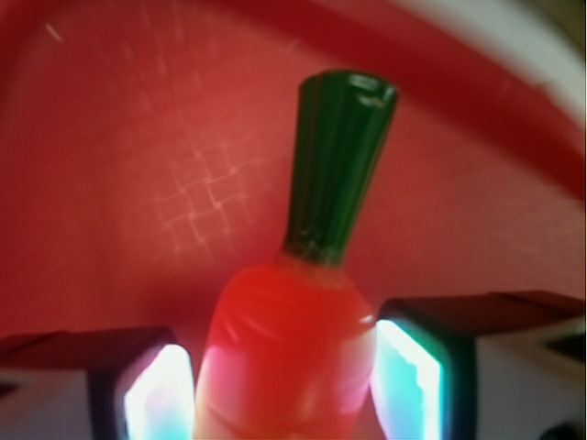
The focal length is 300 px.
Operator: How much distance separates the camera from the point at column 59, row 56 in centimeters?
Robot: 10.0 cm
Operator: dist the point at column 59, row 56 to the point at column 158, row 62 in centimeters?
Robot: 3.6 cm
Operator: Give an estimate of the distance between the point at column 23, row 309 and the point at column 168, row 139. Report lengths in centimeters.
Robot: 8.5 cm
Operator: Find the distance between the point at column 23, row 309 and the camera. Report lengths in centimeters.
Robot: 10.6 cm
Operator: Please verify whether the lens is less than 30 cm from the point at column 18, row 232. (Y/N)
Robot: Y
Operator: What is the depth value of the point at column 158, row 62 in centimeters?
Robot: 10.5 cm
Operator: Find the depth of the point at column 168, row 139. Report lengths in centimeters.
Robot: 10.7 cm
